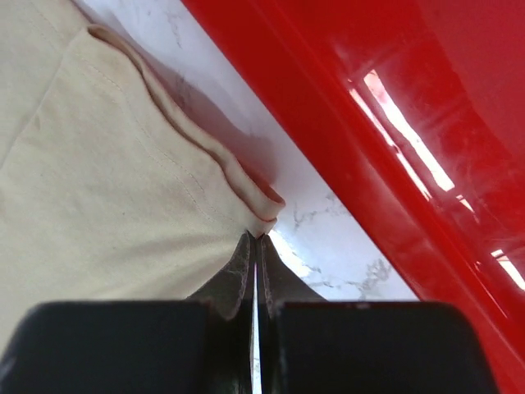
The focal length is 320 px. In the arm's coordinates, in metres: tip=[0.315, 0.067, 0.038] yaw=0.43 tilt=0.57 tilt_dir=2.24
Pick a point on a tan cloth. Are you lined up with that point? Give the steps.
Tan cloth: pixel (125, 204)
Going straight down, the gripper lands at: (261, 230)
Offset right in the picture ≈ -0.077 m
Offset up in the picture ≈ 0.008 m
Picture right, in the arm's axes = (cos(yaw), sin(yaw)) = (cos(0.43), sin(0.43)) = (0.909, 0.417)
Picture up, in the arm's axes = (-sin(yaw), cos(yaw)) = (-0.417, 0.909)
Move = offset right × picture right + offset up × picture up = -0.077 × (0.909, 0.417) + 0.008 × (-0.417, 0.909) = (-0.073, -0.025) m
Target = tip + move = (0.315, 0.067) + (-0.073, -0.025) = (0.242, 0.042) m
Distance to move = √((-0.073)² + (-0.025)²) = 0.077 m
Lined up (within 0.02 m)? 0.077 ≥ 0.02, so no
